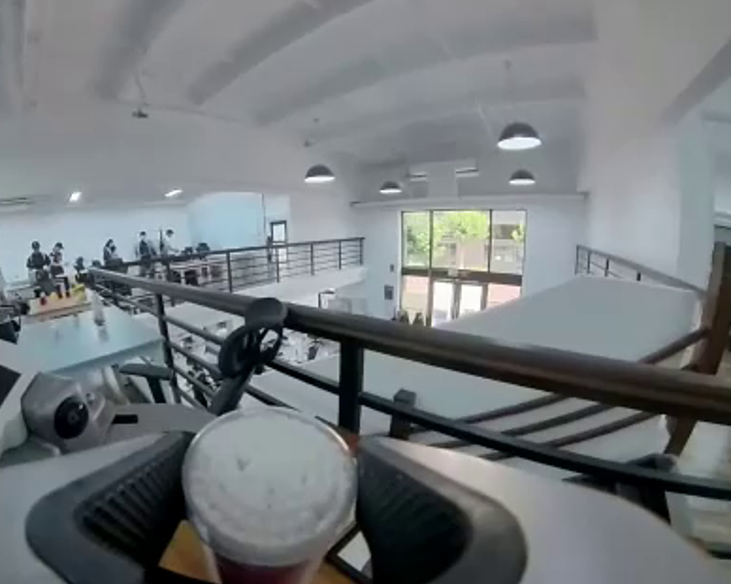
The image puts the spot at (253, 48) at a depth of 283 centimetres.
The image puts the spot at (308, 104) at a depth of 438 centimetres.
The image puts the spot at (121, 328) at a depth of 128 centimetres.
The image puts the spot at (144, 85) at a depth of 277 centimetres.
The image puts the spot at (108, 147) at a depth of 307 centimetres.
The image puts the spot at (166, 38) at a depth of 209 centimetres.
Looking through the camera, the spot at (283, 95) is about 405 centimetres away.
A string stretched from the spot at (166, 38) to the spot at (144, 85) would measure 117 centimetres.
